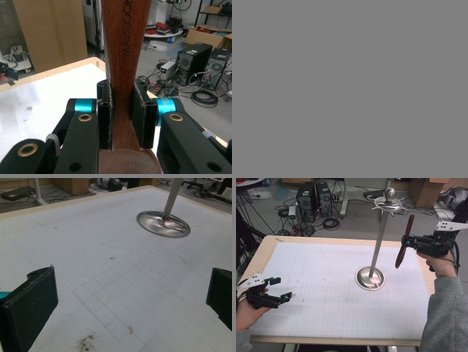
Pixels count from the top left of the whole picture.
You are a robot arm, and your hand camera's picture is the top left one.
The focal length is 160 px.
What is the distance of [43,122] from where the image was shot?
1.524 feet

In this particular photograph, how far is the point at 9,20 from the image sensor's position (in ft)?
7.20

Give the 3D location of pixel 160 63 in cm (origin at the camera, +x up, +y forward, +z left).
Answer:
(32.4, 221.1, -60.6)

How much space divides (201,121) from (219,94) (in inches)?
19.21

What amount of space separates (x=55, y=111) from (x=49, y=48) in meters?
1.65

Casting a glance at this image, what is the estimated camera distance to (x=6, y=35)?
225.4 centimetres

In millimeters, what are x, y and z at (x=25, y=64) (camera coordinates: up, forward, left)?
(306, 2017, 1208)

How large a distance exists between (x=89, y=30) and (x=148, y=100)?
2.57m

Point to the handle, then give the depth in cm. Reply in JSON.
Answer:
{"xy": [125, 72], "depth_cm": 8.6}

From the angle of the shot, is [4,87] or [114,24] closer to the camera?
[114,24]

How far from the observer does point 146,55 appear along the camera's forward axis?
2476 mm

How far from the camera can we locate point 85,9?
2.31 m

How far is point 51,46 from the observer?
1.92 m

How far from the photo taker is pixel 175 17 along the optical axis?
10.794 feet

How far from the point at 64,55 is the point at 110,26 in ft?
7.05

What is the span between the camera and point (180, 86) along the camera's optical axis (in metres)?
1.78

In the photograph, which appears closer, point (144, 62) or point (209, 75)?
point (209, 75)

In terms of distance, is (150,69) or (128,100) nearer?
(128,100)
